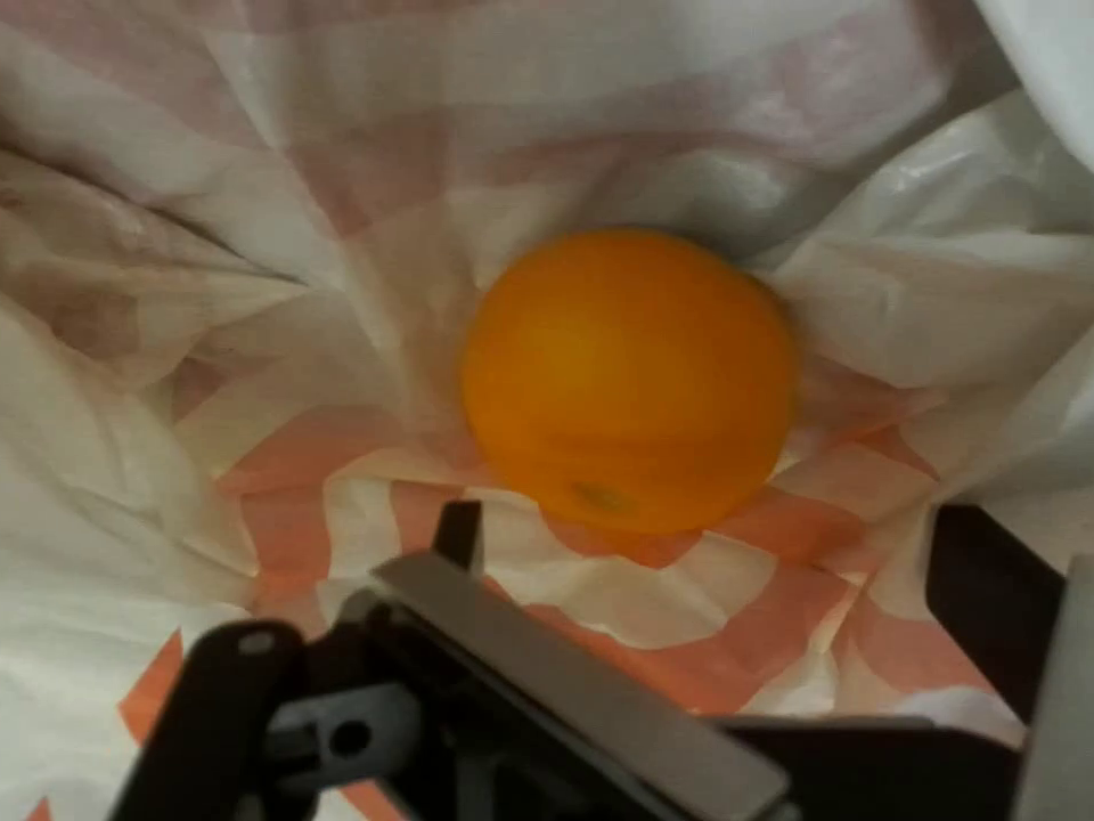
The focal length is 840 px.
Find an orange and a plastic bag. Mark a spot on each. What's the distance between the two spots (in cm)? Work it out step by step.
Orange: at (627, 378), depth ~ 18.5 cm
Plastic bag: at (1014, 298), depth ~ 17.1 cm
Difference in the image plane ~ 7.9 cm
Depth difference = 18.5 - 17.1 = 1.4 cm
Total distance = sqrt(difference in the image plane**2 + depth difference**2) = sqrt(7.9**2 + 1.4**2) = 8.0 cm
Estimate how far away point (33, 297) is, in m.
0.204
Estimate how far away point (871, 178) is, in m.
0.165
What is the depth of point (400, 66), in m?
0.167
